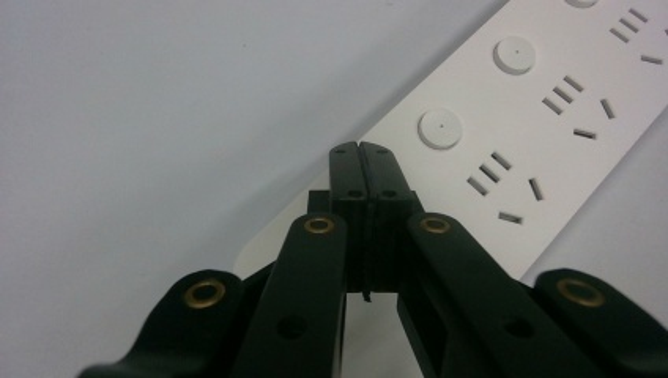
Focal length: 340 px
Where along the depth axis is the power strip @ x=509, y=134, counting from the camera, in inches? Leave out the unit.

4.8

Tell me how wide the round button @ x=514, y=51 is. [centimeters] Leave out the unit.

1.6

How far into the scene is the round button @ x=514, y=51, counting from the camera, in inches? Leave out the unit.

5.0

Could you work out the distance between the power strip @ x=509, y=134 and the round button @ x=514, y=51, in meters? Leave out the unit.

0.034

